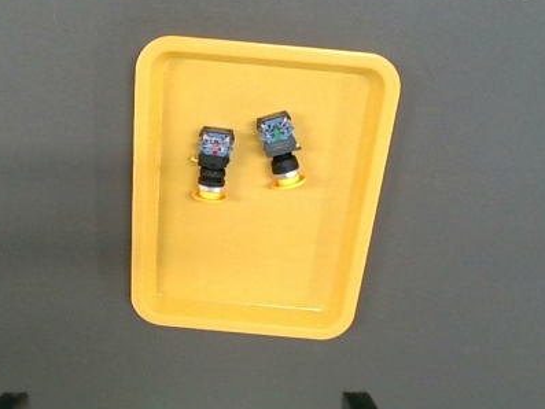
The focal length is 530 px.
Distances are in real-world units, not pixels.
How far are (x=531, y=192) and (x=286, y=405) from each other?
401 mm

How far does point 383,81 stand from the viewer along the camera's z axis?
0.552 metres

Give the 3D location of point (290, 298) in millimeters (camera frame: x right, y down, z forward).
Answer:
(21, 116, 656)

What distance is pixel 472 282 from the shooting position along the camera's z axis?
0.665m

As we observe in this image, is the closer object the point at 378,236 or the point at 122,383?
the point at 378,236

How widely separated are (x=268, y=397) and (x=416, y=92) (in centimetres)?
42.6

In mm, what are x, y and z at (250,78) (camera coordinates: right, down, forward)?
(-24, -132, 564)

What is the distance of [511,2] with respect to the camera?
559mm

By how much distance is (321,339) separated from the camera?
2.235 feet

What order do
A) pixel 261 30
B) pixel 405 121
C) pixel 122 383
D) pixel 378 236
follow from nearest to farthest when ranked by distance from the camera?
1. pixel 261 30
2. pixel 405 121
3. pixel 378 236
4. pixel 122 383

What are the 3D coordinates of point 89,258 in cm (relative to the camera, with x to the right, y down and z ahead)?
(-22.2, 6.6, 62.4)

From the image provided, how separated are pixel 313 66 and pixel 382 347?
0.363 m

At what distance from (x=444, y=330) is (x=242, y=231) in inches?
11.29

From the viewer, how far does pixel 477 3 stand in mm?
557

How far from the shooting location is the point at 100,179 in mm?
591

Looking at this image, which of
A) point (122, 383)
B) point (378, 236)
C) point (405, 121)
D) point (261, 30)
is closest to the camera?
point (261, 30)

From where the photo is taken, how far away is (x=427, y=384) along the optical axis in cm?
71.5

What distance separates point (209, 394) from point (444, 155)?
1.383 feet

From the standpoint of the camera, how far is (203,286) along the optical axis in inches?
25.32

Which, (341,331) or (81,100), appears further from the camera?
(341,331)

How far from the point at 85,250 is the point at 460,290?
45.6 cm

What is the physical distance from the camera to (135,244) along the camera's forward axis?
0.595 meters

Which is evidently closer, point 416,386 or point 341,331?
point 341,331
